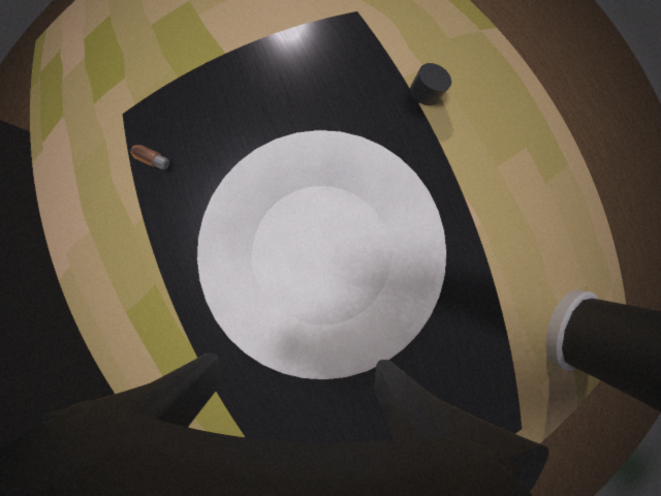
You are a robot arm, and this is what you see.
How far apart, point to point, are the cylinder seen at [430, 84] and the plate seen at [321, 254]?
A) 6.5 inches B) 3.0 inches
A)
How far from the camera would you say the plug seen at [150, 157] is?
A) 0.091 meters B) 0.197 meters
B)
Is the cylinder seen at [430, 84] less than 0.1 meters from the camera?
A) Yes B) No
B)
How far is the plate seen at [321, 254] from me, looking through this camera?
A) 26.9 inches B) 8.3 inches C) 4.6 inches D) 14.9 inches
B)
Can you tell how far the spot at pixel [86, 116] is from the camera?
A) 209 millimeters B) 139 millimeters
A)
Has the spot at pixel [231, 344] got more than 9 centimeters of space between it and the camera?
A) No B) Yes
B)
